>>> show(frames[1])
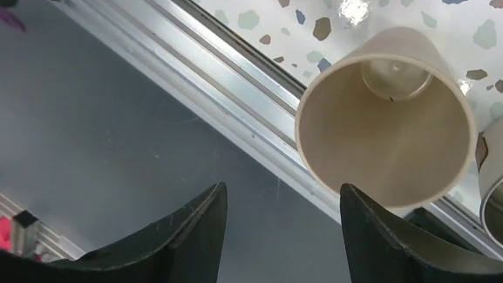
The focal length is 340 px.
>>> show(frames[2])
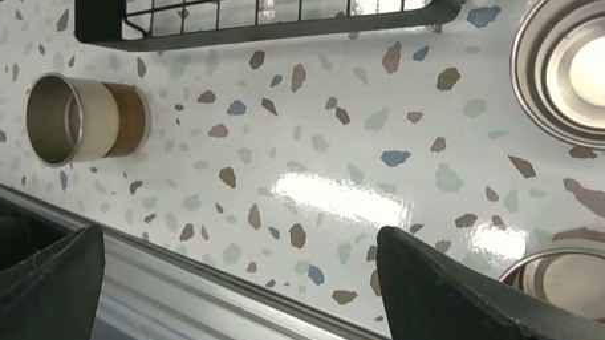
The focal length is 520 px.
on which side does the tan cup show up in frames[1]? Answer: right
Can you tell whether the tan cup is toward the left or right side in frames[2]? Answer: left
